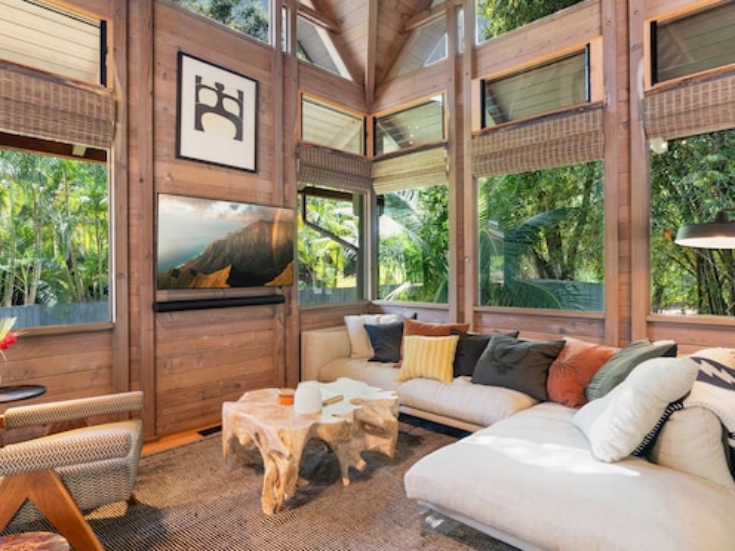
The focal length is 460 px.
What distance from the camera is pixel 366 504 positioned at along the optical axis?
249 cm

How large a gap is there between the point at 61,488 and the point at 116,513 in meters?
0.69

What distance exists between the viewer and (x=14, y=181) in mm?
2962

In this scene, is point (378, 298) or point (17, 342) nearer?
point (17, 342)

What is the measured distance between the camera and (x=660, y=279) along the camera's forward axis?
3463 mm

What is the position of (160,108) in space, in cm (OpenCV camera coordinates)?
(-162, -131, 357)

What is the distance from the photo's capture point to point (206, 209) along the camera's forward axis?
3.81 meters

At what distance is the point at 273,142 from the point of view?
4343mm

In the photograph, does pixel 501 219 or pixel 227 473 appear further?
pixel 501 219

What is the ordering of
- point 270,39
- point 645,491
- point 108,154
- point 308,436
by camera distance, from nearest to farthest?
point 645,491
point 308,436
point 108,154
point 270,39

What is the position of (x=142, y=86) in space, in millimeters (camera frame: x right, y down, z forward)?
(-1682, -1413, 3408)

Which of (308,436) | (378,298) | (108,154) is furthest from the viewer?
(378,298)

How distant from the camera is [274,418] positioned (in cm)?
254

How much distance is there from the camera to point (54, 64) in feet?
10.1

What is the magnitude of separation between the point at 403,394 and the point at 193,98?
2945mm

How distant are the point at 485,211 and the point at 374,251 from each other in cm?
141

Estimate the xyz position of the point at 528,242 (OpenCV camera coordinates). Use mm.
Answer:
(1423, -297, 4150)

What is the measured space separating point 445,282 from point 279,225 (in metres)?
1.73

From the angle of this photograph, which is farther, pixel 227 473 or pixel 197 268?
pixel 197 268

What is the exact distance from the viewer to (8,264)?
2.93m

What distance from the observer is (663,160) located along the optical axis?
3.45 meters

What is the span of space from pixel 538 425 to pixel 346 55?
13.9ft

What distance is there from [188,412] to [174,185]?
1831 mm
